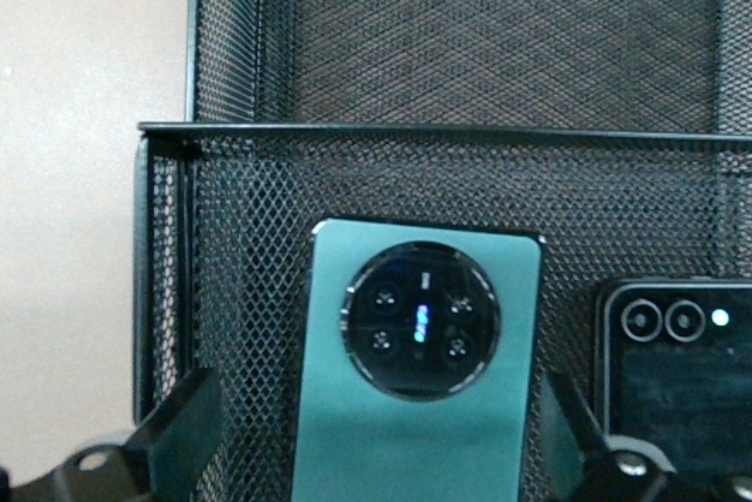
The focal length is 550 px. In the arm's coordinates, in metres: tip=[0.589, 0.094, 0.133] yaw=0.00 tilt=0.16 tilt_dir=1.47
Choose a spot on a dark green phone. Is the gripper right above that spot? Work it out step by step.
Dark green phone: pixel (416, 388)
Spot straight below the gripper: (385, 385)
Gap right in the picture ≈ 0.009 m
Gap up in the picture ≈ -0.001 m
Picture right, in the arm's axes = (cos(yaw), sin(yaw)) = (cos(0.00), sin(0.00)) = (1.000, 0.000)
Picture up, in the arm's axes = (-sin(yaw), cos(yaw)) = (0.000, 1.000)
Move = gap right × picture right + gap up × picture up = 0.009 × (1.000, 0.000) + (-0.001) × (0.000, 1.000) = (0.009, -0.001) m
Goal = tip + move = (0.589, 0.094) + (0.009, -0.001) = (0.598, 0.093) m
Distance to move = √(0.009² + (-0.001)²) = 0.009 m
Lined up (within 0.02 m)? 0.009 < 0.02, so yes
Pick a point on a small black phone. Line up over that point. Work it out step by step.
Small black phone: pixel (715, 398)
Spot straight below the gripper: (385, 385)
Gap right in the picture ≈ 0.100 m
Gap up in the picture ≈ -0.006 m
Picture right, in the arm's axes = (cos(yaw), sin(yaw)) = (cos(0.00), sin(0.00)) = (1.000, 0.000)
Picture up, in the arm's axes = (-sin(yaw), cos(yaw)) = (0.000, 1.000)
Move = gap right × picture right + gap up × picture up = 0.100 × (1.000, 0.000) + (-0.006) × (0.000, 1.000) = (0.100, -0.006) m
Goal = tip + move = (0.589, 0.094) + (0.100, -0.006) = (0.689, 0.088) m
Distance to move = √(0.100² + (-0.006)²) = 0.100 m
Lined up before moving (within 0.02 m)? 0.100 ≥ 0.02, so no
